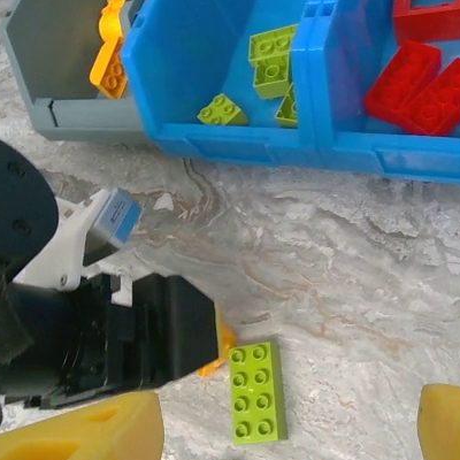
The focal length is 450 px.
Does the distance from the fingertips to the green lego seen at (258, 401), in a straight line, come to at most 500 millimetres? (yes/no)
yes
Is the green brick seen at (222, 112) on the left-hand side of the gripper? (yes/no)
yes
To put the green brick seen at (222, 112) at the green lego seen at (258, 401), which way in the frame must it move? Answer with up or down.
down
Does forward motion of 200 millimetres put the gripper's fingertips on the near side of the point level with the green brick seen at (222, 112)? (yes/no)
yes
